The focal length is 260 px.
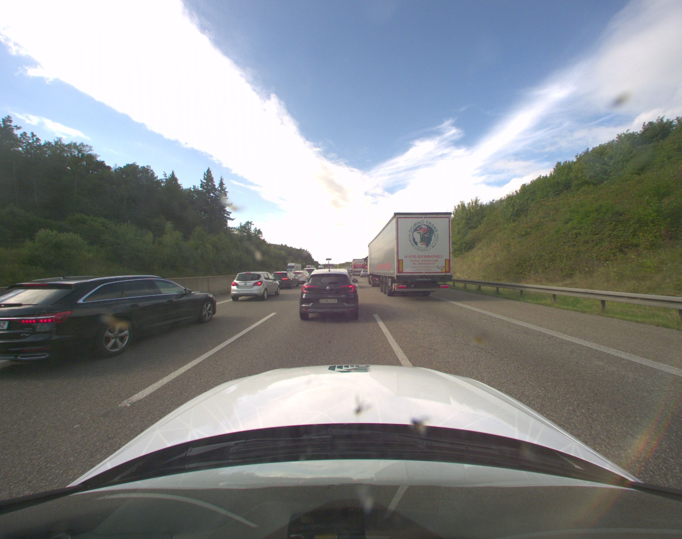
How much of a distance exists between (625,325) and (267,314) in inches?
401

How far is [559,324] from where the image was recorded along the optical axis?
674 cm

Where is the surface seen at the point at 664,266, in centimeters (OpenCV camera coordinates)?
(1340, -7, 1074)

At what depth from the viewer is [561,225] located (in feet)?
57.8

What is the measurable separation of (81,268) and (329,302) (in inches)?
1502

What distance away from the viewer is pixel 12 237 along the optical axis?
29.7 meters

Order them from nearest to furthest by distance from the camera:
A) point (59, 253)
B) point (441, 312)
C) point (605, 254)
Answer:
point (441, 312), point (605, 254), point (59, 253)

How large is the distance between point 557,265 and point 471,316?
1142cm

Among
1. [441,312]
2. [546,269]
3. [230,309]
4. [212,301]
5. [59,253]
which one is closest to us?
[212,301]

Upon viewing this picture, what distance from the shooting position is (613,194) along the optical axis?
66.2ft

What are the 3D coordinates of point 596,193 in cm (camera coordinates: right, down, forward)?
(2253, -659, 2295)

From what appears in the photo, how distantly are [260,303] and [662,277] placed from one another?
55.4 feet

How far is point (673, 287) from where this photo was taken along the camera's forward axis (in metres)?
9.46

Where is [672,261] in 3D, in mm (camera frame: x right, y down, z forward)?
(12410, -233, 9707)

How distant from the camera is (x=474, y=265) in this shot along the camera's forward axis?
27.4m

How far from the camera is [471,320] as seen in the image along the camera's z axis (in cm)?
736

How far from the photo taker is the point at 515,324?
6.81 metres

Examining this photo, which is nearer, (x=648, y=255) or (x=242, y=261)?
(x=648, y=255)

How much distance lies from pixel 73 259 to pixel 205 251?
114ft

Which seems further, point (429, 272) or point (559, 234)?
point (559, 234)

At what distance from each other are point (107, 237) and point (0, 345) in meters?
42.6

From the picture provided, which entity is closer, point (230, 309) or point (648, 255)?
point (230, 309)

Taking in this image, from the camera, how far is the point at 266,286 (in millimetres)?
13200
